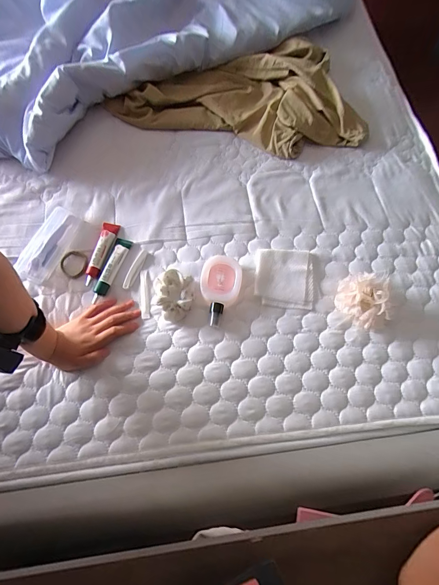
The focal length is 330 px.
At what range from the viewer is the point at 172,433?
495mm

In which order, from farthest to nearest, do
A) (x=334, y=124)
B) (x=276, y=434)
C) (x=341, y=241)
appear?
(x=334, y=124) → (x=341, y=241) → (x=276, y=434)

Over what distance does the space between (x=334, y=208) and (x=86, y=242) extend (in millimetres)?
483

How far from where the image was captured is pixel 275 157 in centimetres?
69.7

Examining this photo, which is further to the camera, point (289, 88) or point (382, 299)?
point (289, 88)

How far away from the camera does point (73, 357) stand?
1.728 ft

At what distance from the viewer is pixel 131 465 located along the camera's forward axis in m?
0.478

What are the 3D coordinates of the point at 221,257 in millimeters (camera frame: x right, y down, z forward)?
(3, -63, 588)

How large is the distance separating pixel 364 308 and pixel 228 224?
28.5 centimetres

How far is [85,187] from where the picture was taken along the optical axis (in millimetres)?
656

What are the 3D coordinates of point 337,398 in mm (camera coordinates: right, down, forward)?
(185, 166, 517)

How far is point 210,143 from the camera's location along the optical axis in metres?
0.698

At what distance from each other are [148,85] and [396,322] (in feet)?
2.246

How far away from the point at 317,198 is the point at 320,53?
406 mm

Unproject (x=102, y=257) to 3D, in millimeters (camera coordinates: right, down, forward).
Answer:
(-213, -64, 598)

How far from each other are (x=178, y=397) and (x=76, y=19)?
84.8cm

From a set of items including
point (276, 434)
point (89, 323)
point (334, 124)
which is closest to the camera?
point (276, 434)

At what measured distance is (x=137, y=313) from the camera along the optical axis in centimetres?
57.1

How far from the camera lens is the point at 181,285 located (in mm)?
566

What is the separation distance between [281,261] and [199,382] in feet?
0.848

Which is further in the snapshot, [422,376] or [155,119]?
[155,119]

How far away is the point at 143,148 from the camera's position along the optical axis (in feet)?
2.365

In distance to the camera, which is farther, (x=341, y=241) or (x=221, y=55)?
(x=221, y=55)
